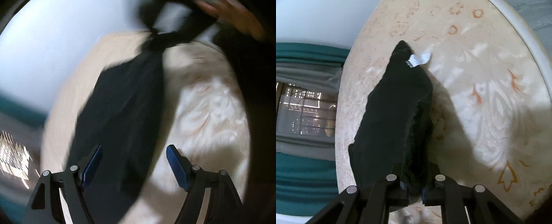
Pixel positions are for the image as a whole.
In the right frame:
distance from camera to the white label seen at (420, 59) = 21 centimetres.
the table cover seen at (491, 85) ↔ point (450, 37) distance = 10 centimetres.
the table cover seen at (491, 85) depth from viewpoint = 12 centimetres.
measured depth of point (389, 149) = 21 centimetres.
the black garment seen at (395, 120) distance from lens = 21 centimetres.
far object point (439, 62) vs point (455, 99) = Point (439, 62).
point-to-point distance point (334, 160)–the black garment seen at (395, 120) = 125 centimetres.
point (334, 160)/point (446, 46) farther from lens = Point (334, 160).
